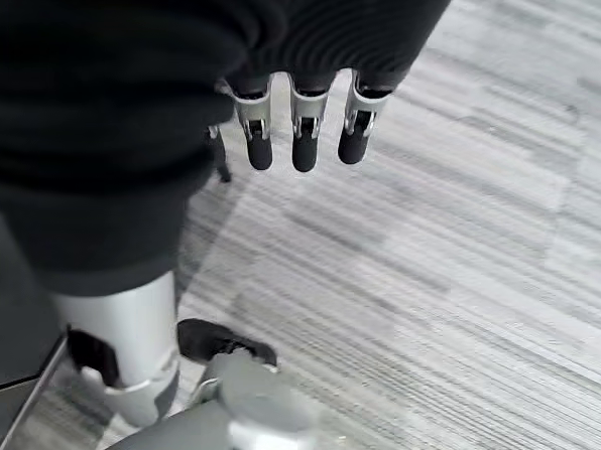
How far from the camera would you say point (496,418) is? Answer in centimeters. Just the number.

49.8

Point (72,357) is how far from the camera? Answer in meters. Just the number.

0.076

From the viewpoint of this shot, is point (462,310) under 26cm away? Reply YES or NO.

NO.

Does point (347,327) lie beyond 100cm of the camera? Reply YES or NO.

NO.

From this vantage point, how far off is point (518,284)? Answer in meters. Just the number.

0.554

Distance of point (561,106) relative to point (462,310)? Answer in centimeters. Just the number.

45.0

